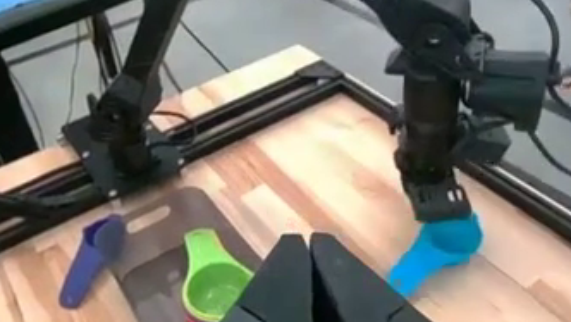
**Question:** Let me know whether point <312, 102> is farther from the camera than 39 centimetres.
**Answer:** yes

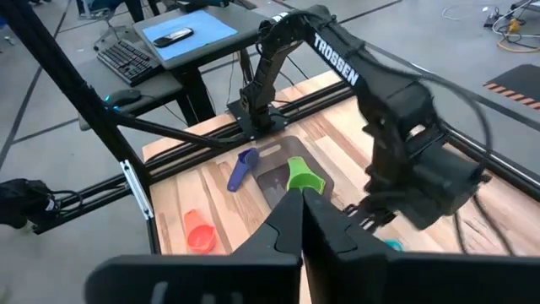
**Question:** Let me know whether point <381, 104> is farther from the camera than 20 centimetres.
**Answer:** yes

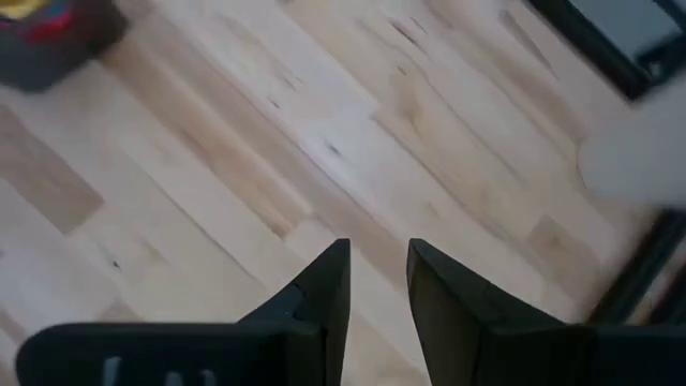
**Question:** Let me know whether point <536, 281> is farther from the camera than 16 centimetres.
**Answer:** yes

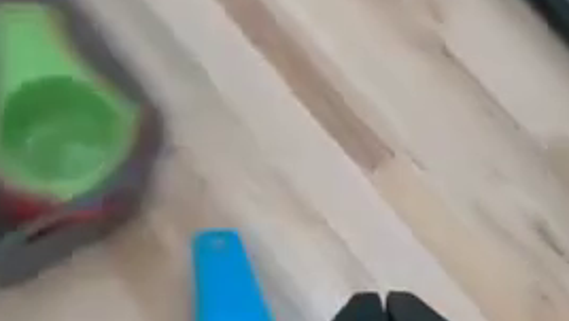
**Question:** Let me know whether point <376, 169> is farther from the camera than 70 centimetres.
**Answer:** no

